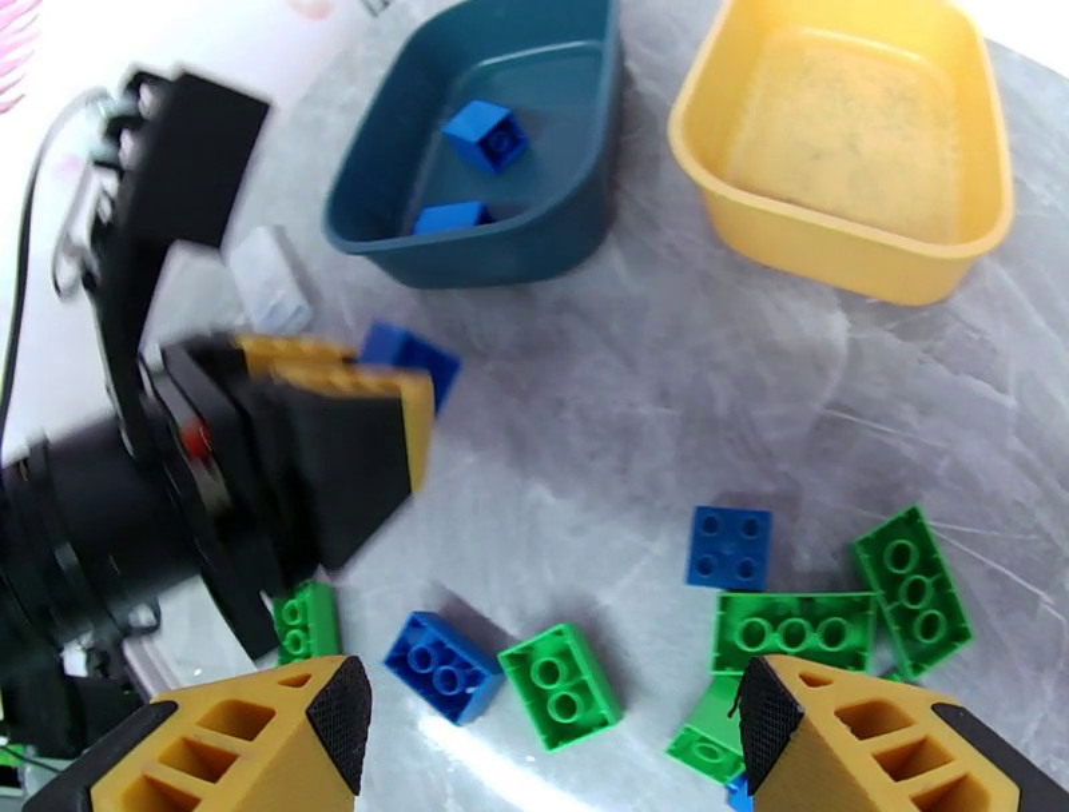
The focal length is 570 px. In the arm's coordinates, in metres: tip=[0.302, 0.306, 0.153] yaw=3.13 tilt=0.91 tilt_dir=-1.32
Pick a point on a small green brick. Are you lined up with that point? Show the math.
Small green brick: at (555, 672)
Spot straight below the gripper: (668, 651)
Offset right in the image ≈ -0.045 m
Offset up in the image ≈ -0.007 m
Image right, in the arm's axes = (cos(yaw), sin(yaw)) = (cos(3.13), sin(3.13)) = (-1.000, 0.012)
Image up, in the arm's axes = (-sin(yaw), cos(yaw)) = (-0.012, -1.000)
Move = offset right × image right + offset up × image up = -0.045 × (-1.000, 0.012) + (-0.007) × (-0.012, -1.000) = (0.045, 0.006) m
New position = tip + move = (0.302, 0.306) + (0.045, 0.006) = (0.347, 0.312) m
Distance to move = √(0.045² + 0.006²) = 0.045 m
Lined up (within 0.02 m)? 0.045 ≥ 0.02, so no
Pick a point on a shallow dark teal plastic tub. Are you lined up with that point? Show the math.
Shallow dark teal plastic tub: at (543, 60)
Spot straight below the gripper: (668, 651)
Offset right in the image ≈ -0.047 m
Offset up in the image ≈ 0.394 m
Image right, in the arm's axes = (cos(yaw), sin(yaw)) = (cos(3.13), sin(3.13)) = (-1.000, 0.012)
Image up, in the arm's axes = (-sin(yaw), cos(yaw)) = (-0.012, -1.000)
Move = offset right × image right + offset up × image up = -0.047 × (-1.000, 0.012) + 0.394 × (-0.012, -1.000) = (0.042, -0.395) m
New position = tip + move = (0.302, 0.306) + (0.042, -0.395) = (0.344, -0.089) m
Distance to move = √(0.042² + (-0.395)²) = 0.397 m
Lined up (within 0.02 m)? 0.397 ≥ 0.02, so no
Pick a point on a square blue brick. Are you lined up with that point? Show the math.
Square blue brick: at (436, 661)
Spot straight below the gripper: (668, 651)
Offset right in the image ≈ -0.097 m
Offset up in the image ≈ -0.003 m
Image right, in the arm's axes = (cos(yaw), sin(yaw)) = (cos(3.13), sin(3.13)) = (-1.000, 0.012)
Image up, in the arm's axes = (-sin(yaw), cos(yaw)) = (-0.012, -1.000)
Move = offset right × image right + offset up × image up = -0.097 × (-1.000, 0.012) + (-0.003) × (-0.012, -1.000) = (0.097, 0.002) m
New position = tip + move = (0.302, 0.306) + (0.097, 0.002) = (0.399, 0.308) m
Distance to move = √(0.097² + 0.002²) = 0.097 m
Lined up (within 0.02 m)? 0.097 ≥ 0.02, so no
